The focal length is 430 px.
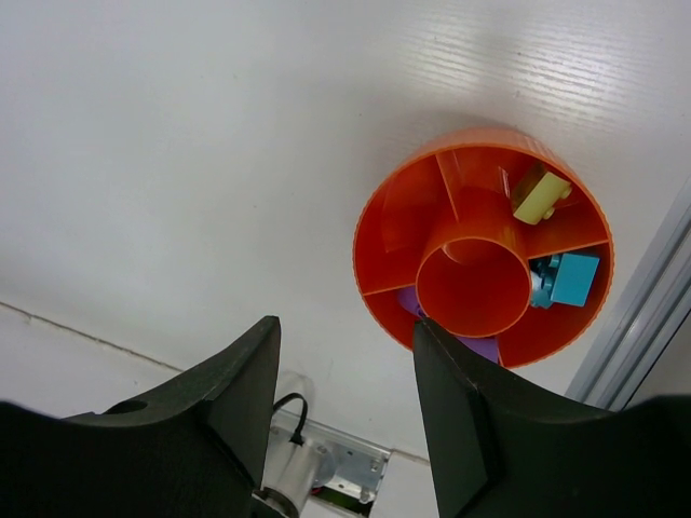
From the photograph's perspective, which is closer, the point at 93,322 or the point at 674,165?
the point at 674,165

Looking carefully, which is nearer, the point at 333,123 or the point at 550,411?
the point at 550,411

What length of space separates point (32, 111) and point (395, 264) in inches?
15.30

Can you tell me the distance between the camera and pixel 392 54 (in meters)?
0.301

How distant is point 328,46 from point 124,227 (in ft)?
0.923

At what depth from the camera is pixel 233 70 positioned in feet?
1.109

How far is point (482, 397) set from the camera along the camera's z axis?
0.257 ft

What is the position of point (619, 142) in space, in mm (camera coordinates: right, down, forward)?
(180, -82, 285)

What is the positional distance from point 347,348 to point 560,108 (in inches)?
10.88

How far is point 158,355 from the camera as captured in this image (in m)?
0.507

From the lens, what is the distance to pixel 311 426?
1.580 feet

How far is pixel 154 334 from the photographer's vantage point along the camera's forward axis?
49.4 cm

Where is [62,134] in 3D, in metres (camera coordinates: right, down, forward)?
(-0.285, -0.127, 0.411)

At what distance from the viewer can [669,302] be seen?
34.8cm

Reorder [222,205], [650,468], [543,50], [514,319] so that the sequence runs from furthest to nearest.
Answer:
[222,205], [543,50], [514,319], [650,468]

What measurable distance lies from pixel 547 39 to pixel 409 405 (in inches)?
13.29

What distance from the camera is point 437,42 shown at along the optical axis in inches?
11.42
